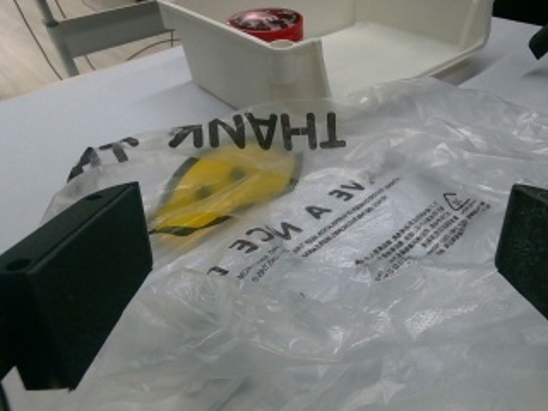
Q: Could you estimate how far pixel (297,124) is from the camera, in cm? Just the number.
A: 26.2
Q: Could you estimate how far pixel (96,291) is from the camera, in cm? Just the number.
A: 7.8
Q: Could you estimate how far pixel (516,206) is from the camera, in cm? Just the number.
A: 8.4
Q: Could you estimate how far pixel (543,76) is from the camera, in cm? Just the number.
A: 36.5
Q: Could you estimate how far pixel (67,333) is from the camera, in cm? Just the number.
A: 7.0
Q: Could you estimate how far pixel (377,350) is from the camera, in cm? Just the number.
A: 12.9
